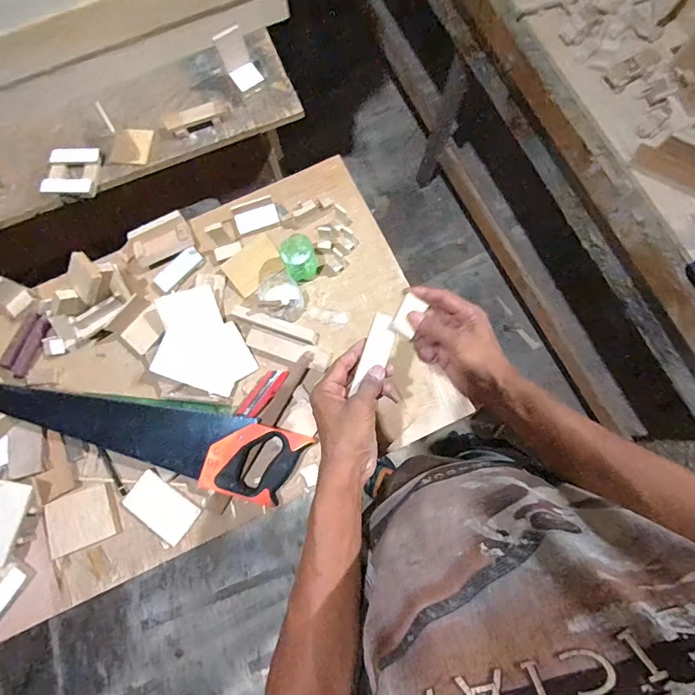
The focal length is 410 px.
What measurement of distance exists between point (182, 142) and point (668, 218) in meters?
0.900

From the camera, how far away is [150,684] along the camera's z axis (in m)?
1.236

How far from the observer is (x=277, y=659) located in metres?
0.341

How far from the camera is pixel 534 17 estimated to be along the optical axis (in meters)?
0.816

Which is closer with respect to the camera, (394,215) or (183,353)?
(183,353)

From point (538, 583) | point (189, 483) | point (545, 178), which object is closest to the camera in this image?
point (538, 583)

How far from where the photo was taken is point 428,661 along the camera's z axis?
215mm

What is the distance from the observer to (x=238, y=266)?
708 mm

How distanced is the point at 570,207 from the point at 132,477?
103.2 centimetres

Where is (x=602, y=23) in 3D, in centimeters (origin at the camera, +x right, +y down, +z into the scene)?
(49.6, -63.0, 79.3)

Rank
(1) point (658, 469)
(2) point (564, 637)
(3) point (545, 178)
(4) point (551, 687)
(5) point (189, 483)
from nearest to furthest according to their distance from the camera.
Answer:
(4) point (551, 687)
(2) point (564, 637)
(1) point (658, 469)
(5) point (189, 483)
(3) point (545, 178)

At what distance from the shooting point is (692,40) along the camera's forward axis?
2.429 feet

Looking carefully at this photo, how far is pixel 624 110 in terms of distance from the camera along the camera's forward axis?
2.529 feet

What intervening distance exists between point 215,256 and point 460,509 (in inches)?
23.03

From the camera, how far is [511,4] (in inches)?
33.14

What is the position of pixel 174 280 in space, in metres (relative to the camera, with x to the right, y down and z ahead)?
(-0.301, -0.117, 0.717)

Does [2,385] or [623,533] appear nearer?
[623,533]

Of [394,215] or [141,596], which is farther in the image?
[394,215]

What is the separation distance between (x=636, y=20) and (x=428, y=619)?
1092mm

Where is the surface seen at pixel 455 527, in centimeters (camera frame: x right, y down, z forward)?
(8.9, 14.9, 33.7)

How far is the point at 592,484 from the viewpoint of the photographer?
377mm

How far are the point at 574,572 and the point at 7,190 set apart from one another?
102.4 cm

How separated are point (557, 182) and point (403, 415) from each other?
69.4 centimetres
